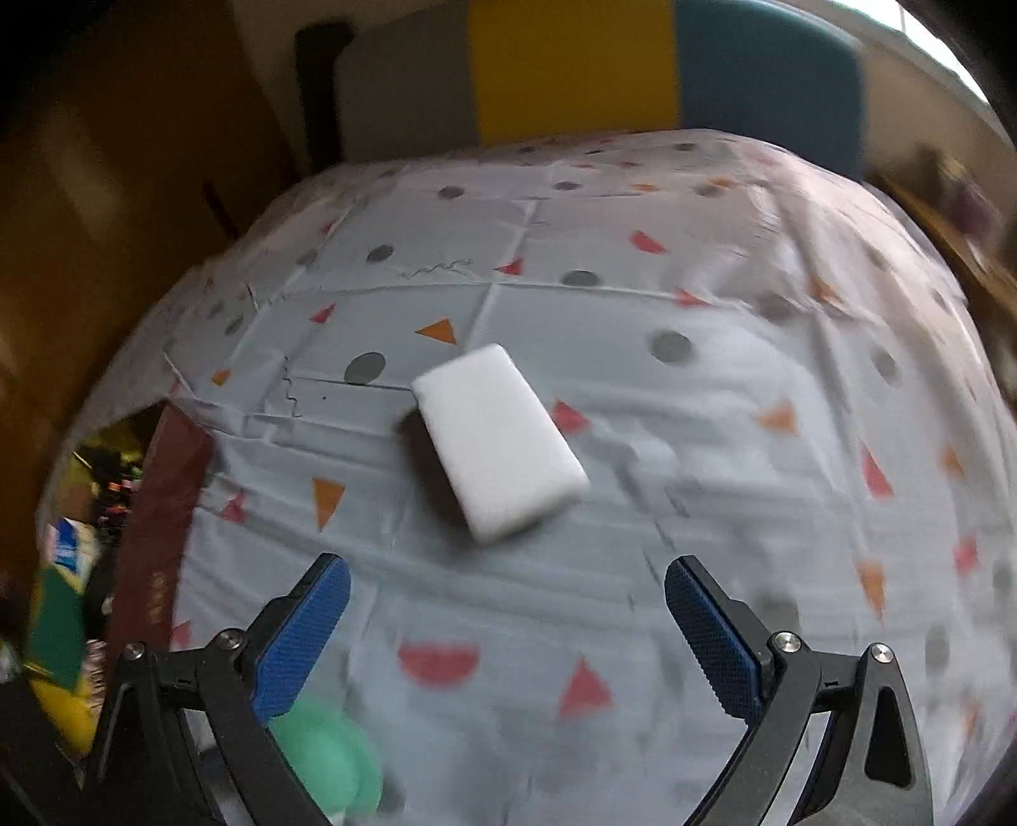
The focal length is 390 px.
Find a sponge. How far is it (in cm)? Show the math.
Position in the image: (499, 441)
Edge pixels: (442, 465), (548, 414)
Apparent size = √((548 − 442)² + (465 − 414)²) = 118 px
Physical size ≈ 5.7 cm
Depth = focal length × physical size ÷ apparent size = 390 × 5.7 ÷ 118 = 18.8 cm
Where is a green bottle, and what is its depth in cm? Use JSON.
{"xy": [331, 757], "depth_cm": 12.8}
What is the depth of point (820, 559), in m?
0.144
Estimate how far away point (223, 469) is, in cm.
22.8
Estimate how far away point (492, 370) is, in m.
0.210
